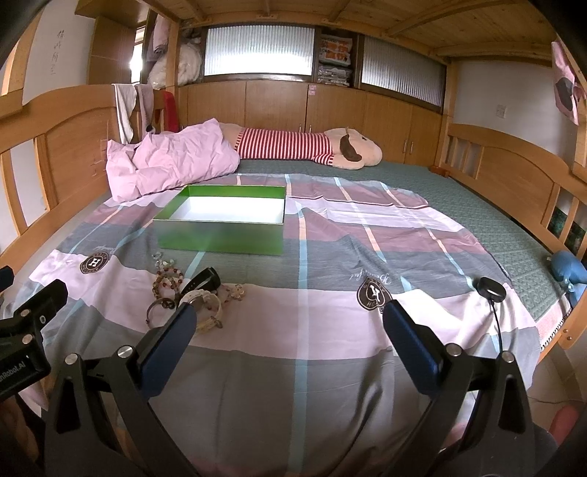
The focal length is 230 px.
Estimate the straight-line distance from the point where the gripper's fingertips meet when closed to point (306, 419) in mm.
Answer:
172

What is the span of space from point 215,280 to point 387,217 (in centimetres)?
51.5

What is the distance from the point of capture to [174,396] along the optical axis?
190 millimetres

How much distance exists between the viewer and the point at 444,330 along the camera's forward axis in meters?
0.275

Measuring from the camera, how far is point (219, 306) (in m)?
0.303

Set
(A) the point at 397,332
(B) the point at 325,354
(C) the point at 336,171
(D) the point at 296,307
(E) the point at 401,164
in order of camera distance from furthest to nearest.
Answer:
(E) the point at 401,164 → (C) the point at 336,171 → (D) the point at 296,307 → (B) the point at 325,354 → (A) the point at 397,332

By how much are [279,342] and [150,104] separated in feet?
3.849

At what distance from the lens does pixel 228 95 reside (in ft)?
3.783

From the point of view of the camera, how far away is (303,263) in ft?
1.409

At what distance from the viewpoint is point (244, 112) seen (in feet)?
4.006

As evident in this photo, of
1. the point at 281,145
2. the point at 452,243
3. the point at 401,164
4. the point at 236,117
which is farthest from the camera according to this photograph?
the point at 401,164

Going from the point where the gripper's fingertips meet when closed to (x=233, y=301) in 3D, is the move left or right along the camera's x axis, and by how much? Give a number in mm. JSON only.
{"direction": "left", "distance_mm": 90}

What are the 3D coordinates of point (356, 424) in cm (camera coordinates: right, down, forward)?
(7.3, 20.5, 17.9)

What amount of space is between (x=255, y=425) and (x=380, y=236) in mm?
483

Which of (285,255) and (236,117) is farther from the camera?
(236,117)

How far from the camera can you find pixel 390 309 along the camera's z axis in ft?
0.320

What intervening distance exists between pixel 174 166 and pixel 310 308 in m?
0.687

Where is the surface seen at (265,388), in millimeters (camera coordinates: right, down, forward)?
(-29, 174, 220)

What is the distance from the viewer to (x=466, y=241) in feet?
1.709

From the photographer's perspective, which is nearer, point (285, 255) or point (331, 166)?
point (285, 255)

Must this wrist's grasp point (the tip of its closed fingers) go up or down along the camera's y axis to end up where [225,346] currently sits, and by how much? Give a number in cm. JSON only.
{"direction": "down", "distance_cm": 10.5}

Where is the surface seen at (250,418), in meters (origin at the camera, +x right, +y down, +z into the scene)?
(-0.043, 0.195, 0.186)

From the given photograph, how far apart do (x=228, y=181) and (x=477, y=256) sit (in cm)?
86.9

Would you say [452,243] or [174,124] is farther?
[174,124]

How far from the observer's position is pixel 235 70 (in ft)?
3.679

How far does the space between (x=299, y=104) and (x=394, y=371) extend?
1406 millimetres

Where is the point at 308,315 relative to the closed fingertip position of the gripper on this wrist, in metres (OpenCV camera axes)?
(0.026, 0.077, 0.193)
